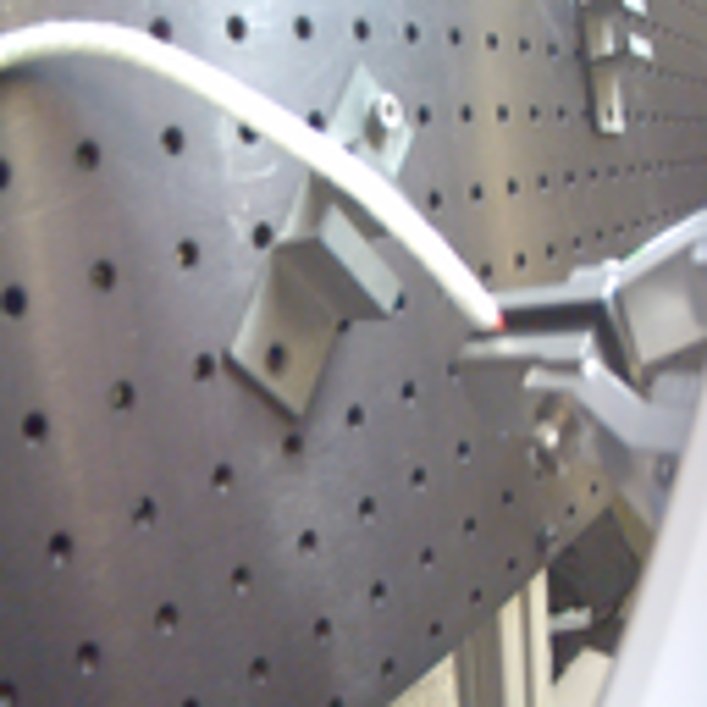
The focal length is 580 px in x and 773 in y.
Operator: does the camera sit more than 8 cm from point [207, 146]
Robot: yes
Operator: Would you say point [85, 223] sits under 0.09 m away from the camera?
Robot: no
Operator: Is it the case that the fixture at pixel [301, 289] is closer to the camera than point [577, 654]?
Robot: yes
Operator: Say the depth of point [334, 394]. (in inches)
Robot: 7.5 in
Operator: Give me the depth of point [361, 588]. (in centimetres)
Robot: 19.9 cm
